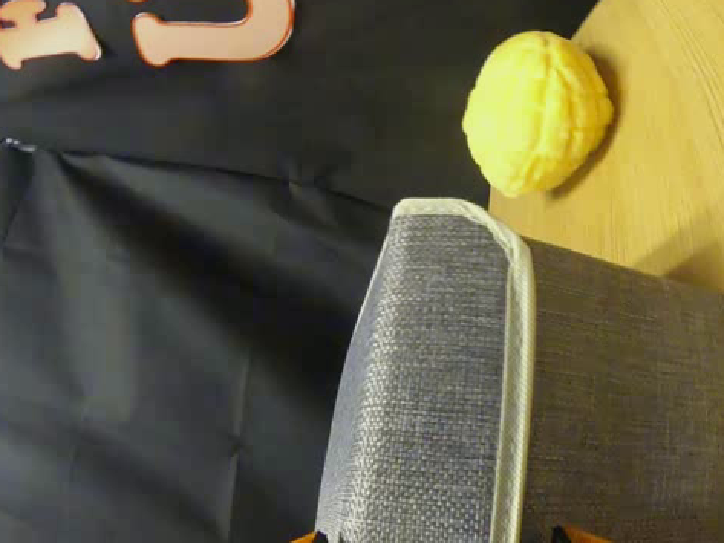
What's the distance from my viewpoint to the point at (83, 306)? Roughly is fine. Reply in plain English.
The point at (83, 306) sits about 101 cm away.
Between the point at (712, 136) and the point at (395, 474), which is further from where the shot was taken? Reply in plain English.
I think the point at (712, 136).
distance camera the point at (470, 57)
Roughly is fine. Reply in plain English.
About 69 cm from the camera.
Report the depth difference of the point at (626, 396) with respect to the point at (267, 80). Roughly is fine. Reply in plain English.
Close to -67 cm.
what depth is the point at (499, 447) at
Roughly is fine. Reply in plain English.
14 cm from the camera.
